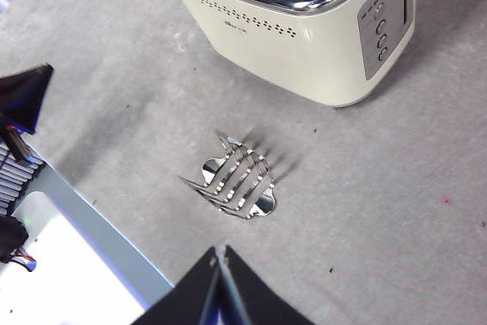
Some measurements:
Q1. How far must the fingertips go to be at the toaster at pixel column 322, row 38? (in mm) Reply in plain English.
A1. That's about 274 millimetres.

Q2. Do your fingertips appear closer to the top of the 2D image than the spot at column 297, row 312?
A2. Yes.

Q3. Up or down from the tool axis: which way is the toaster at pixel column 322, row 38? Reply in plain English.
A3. For pointing at the toaster at pixel column 322, row 38, the required vertical shift in the end effector's frame is up.

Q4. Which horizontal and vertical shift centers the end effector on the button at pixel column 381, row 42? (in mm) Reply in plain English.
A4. Shift it 154 millimetres to the right and 62 millimetres up.

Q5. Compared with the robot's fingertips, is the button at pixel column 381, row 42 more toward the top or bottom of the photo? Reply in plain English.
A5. The button at pixel column 381, row 42 is nearer the top of the photo than the robot's fingertips.

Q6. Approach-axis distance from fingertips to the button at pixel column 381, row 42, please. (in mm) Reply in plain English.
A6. That'd be 290 millimetres.

